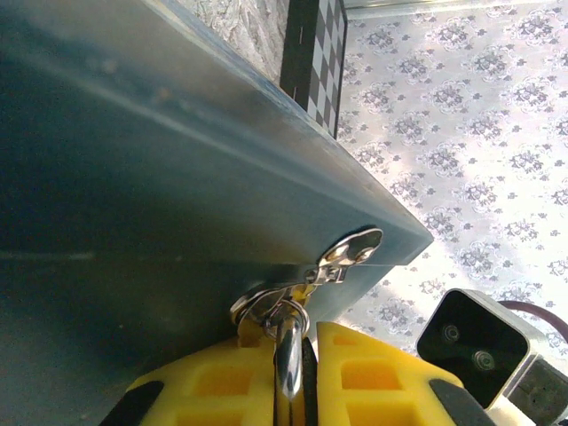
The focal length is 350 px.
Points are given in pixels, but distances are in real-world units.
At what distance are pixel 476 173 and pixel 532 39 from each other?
23.6 cm

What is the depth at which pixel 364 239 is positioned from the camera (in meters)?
0.093

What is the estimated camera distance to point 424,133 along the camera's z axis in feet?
1.935

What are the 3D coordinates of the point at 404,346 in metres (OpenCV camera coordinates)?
(0.198, 0.217, 0.563)

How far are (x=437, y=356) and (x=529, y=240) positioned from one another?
49.2cm

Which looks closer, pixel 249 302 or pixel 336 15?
pixel 249 302

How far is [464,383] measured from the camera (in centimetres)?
14.0

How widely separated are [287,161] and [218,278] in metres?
0.025

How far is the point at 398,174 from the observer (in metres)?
0.594

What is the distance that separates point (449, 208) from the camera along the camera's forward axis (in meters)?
0.566

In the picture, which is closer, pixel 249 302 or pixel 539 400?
pixel 249 302

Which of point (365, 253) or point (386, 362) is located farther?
point (365, 253)

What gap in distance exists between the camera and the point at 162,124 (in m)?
0.042

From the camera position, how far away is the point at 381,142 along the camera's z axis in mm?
608

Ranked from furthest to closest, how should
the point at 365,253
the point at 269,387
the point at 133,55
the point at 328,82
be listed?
1. the point at 328,82
2. the point at 365,253
3. the point at 269,387
4. the point at 133,55

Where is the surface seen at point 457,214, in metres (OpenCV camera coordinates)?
(0.284, 0.002, 0.562)

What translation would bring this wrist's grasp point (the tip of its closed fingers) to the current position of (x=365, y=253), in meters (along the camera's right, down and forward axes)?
(0.021, -0.023, 0.003)

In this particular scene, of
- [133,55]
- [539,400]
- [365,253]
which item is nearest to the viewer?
[133,55]

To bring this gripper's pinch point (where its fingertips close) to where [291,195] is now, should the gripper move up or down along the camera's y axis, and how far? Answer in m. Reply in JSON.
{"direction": "up", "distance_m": 0.038}

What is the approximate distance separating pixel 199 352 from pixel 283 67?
1.334 feet

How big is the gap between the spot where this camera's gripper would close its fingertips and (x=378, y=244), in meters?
0.037

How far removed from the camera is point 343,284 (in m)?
0.109

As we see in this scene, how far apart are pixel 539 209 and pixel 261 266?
609mm

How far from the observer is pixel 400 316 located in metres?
0.570

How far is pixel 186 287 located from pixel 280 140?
30 mm

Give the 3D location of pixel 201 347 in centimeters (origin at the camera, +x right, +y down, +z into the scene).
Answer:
(-1.8, 2.9, 7.5)

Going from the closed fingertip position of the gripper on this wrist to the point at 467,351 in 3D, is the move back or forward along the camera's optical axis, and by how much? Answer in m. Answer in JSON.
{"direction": "forward", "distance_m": 0.048}
